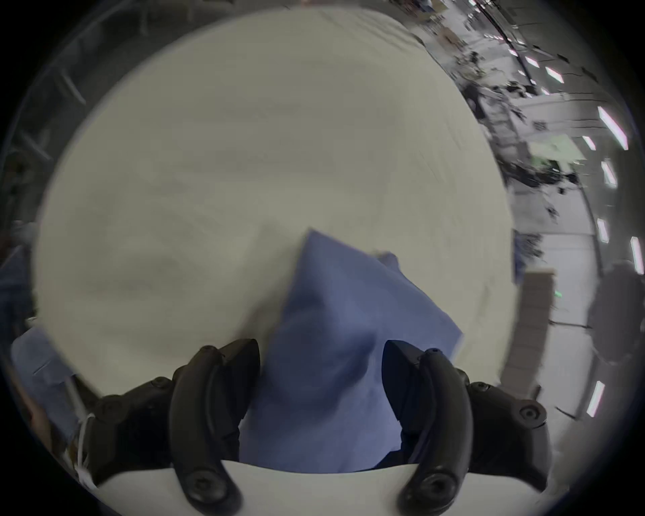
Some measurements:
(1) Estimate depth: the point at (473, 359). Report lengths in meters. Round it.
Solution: 0.32 meters
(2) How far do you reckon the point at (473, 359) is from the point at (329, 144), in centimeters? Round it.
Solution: 52 centimeters
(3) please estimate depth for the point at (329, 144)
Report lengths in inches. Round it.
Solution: 6 inches
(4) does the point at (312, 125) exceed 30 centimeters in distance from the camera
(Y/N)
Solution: N
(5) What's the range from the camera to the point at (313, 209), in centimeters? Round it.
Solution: 15 centimeters
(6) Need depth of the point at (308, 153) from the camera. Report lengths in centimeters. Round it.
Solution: 14 centimeters
